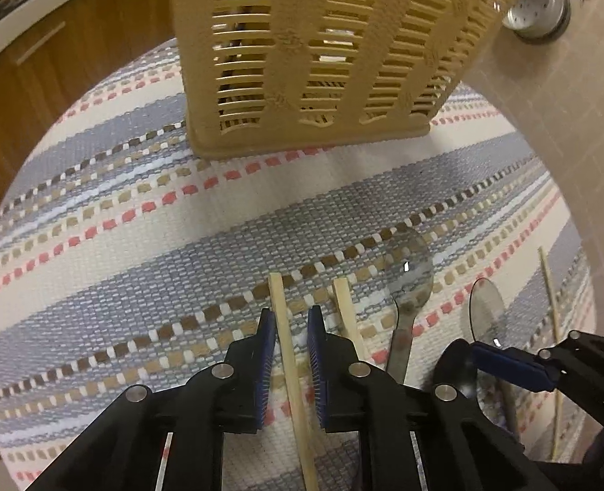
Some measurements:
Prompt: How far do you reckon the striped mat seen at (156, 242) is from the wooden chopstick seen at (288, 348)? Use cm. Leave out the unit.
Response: 8.8

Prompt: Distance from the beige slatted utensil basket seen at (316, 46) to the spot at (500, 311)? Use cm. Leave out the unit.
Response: 19.8

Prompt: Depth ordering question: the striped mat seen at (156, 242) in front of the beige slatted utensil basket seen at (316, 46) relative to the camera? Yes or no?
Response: no

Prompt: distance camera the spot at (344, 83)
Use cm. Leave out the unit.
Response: 13.6

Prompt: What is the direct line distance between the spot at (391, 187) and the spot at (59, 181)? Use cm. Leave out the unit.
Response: 23.0

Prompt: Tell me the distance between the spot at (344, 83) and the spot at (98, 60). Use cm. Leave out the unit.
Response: 65.4

